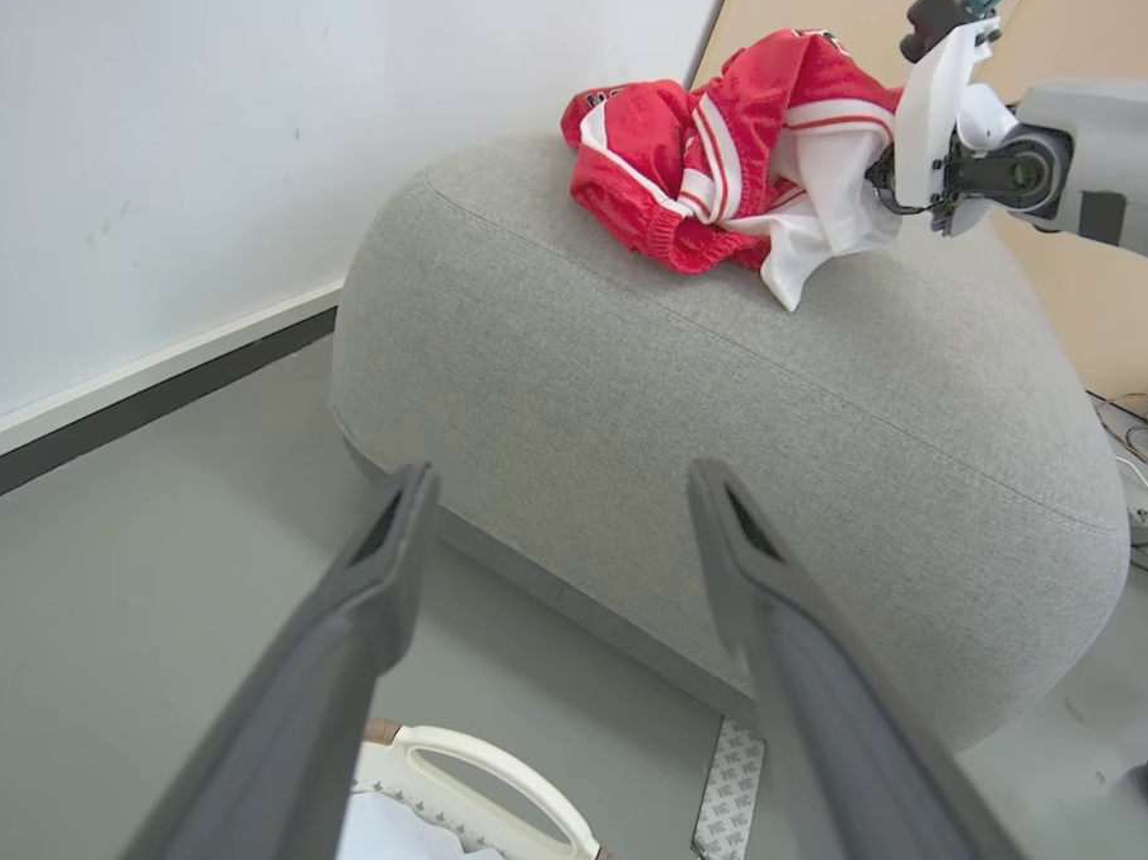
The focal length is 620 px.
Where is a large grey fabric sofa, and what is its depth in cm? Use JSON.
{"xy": [750, 427], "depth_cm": 36.3}
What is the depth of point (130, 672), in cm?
43.1
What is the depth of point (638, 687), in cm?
54.3
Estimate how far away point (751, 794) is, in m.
0.500
